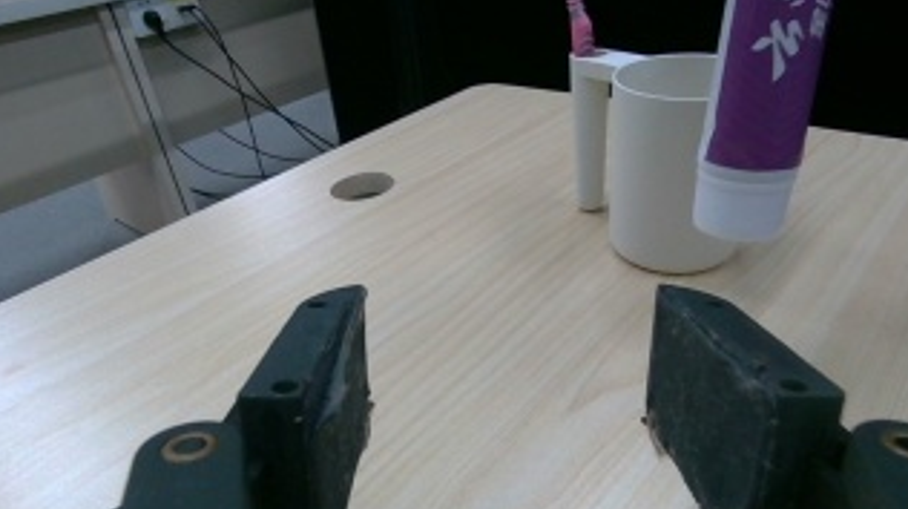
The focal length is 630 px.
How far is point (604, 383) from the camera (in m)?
0.272
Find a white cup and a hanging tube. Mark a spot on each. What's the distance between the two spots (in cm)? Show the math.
White cup: at (662, 159), depth ~ 29.6 cm
Hanging tube: at (771, 58), depth ~ 16.7 cm
Difference across the image ~ 1.2 cm
Depth difference = 29.6 - 16.7 = 12.9 cm
Distance = sqrt(difference across the image**2 + depth difference**2) = sqrt(1.2**2 + 12.9**2) = 13.0 cm
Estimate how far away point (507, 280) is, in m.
0.347
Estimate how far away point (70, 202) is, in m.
2.158
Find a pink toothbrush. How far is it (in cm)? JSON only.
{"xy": [576, 10], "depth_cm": 34.2}
